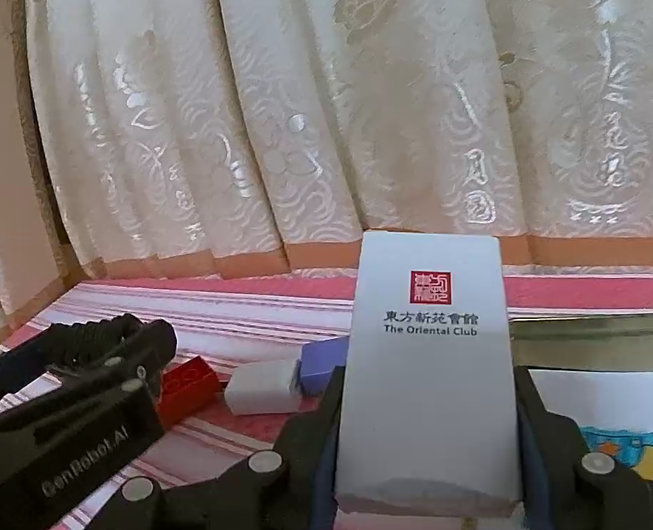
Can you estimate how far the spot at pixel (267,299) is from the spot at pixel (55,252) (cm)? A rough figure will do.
41 cm.
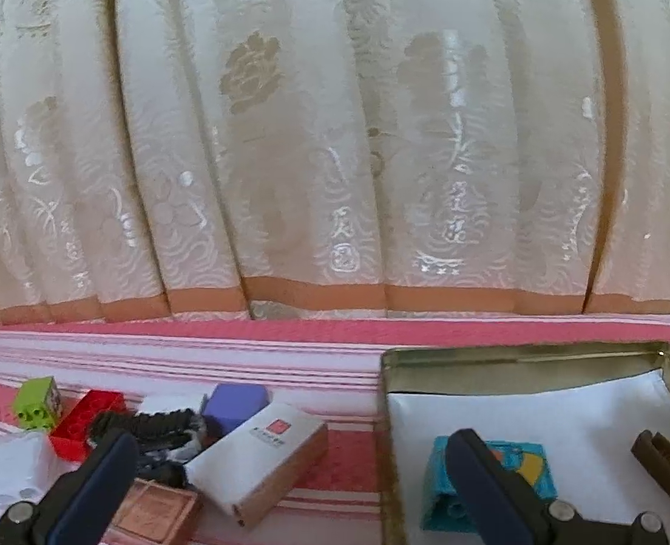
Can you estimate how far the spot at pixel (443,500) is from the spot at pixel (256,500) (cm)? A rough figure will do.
9 cm.
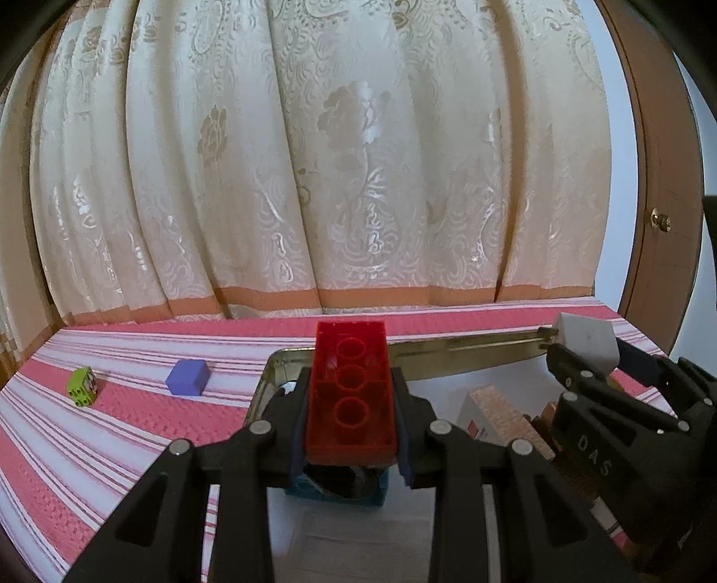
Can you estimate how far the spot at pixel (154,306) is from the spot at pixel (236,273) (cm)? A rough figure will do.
16 cm.
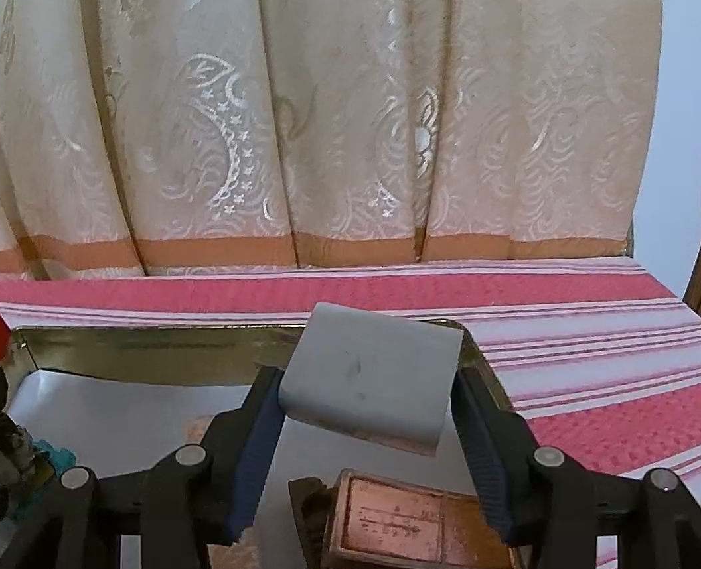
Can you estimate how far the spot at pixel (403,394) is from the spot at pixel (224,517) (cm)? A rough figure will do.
6 cm.
